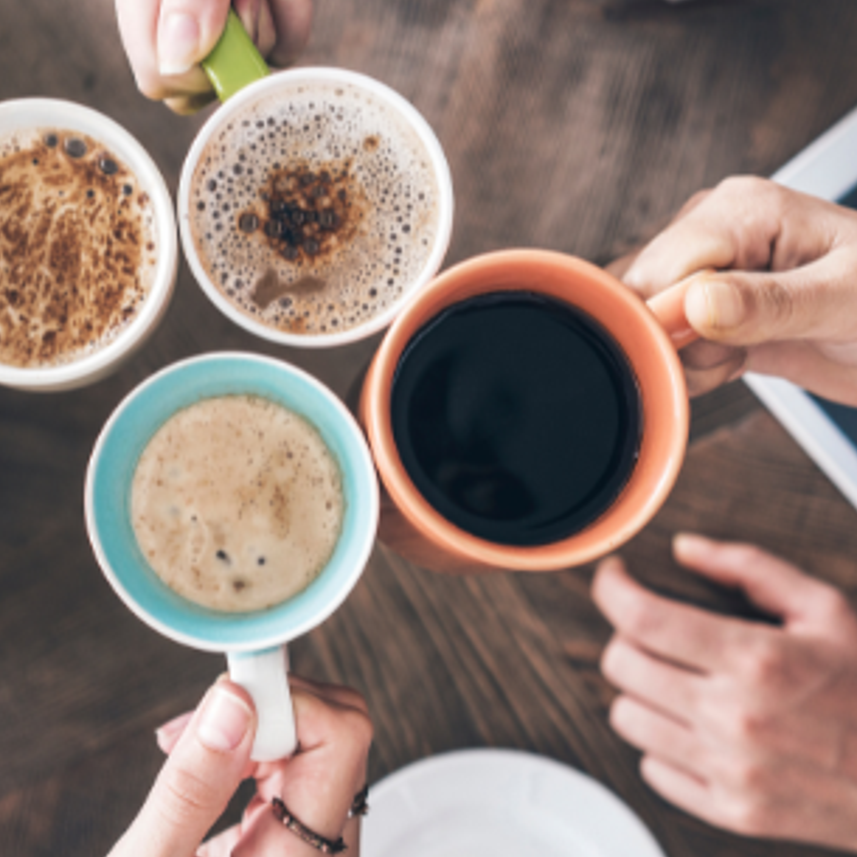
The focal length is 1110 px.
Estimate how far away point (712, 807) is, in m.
0.433
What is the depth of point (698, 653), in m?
0.440
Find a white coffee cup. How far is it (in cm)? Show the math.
Location: (330, 82)
Edge pixels: (231, 21), (383, 327)
Apparent size = √((383 - 231)² + (327 - 21)²) = 342 px
Physical size ≈ 10.1 cm
Distance = focal length × physical size / apparent size = 1110 × 10.1 / 342 = 32.8 cm
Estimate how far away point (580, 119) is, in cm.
45.4
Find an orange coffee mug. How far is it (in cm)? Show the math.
Location: (622, 330)
Edge pixels: (389, 546), (678, 288)
Apparent size = √((678 - 389)² + (546 - 288)²) = 387 px
Physical size ≈ 10.8 cm
Distance = focal length × physical size / apparent size = 1110 × 10.8 / 387 = 31.0 cm
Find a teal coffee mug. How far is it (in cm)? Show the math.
Location: (198, 619)
Edge pixels: (195, 358), (282, 757)
Apparent size = √((282 - 195)² + (757 - 358)²) = 408 px
Physical size ≈ 12.0 cm
Distance = focal length × physical size / apparent size = 1110 × 12.0 / 408 = 32.6 cm
